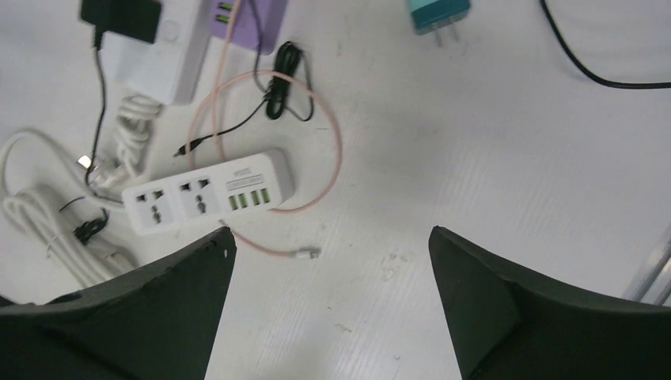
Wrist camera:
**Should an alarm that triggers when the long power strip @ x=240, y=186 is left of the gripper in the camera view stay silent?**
no

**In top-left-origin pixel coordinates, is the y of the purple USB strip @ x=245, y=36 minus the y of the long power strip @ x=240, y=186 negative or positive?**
negative

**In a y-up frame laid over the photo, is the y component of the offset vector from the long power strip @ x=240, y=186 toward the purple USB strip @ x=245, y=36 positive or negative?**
positive

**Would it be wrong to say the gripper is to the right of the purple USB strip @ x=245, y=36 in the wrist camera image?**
no

